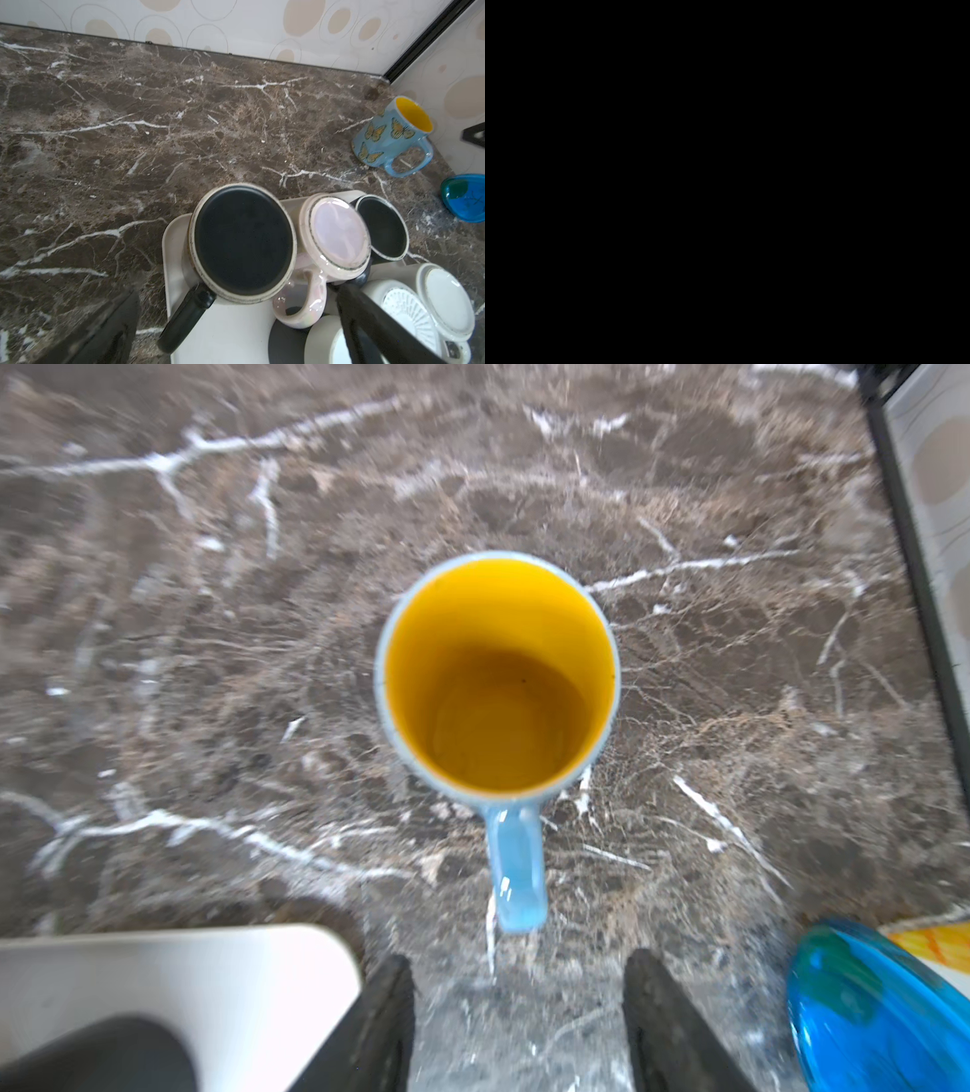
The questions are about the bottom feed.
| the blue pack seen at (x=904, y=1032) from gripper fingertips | 189 millimetres |
